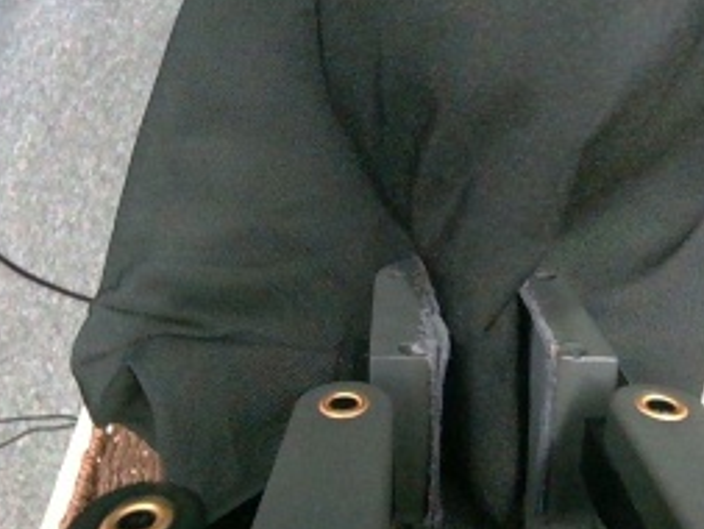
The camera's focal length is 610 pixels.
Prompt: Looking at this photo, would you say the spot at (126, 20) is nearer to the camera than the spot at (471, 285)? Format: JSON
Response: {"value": false}

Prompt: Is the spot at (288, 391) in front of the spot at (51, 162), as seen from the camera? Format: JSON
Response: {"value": true}

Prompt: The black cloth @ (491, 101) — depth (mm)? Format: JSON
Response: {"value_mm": 91}

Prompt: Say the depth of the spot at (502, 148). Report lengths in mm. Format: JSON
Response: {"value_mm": 92}

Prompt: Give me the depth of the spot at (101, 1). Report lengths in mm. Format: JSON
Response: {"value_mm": 1403}

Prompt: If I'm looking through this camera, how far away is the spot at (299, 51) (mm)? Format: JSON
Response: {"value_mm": 141}

